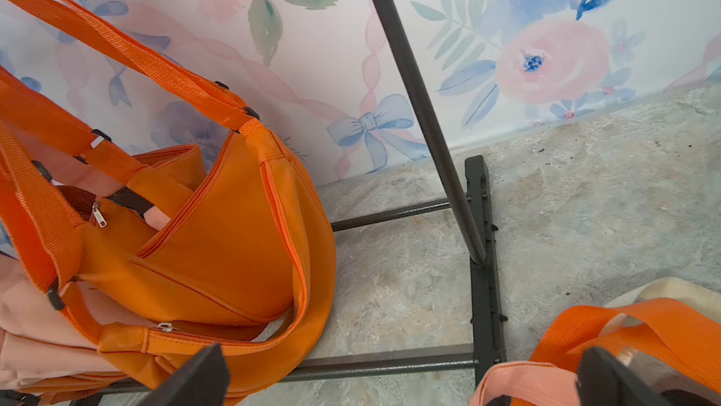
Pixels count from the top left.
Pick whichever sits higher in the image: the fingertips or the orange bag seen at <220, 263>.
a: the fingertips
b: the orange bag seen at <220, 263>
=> b
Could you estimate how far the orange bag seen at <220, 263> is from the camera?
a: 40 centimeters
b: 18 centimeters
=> a
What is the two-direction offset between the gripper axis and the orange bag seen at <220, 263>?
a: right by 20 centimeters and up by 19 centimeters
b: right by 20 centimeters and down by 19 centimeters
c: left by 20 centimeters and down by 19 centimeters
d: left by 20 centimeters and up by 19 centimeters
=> c
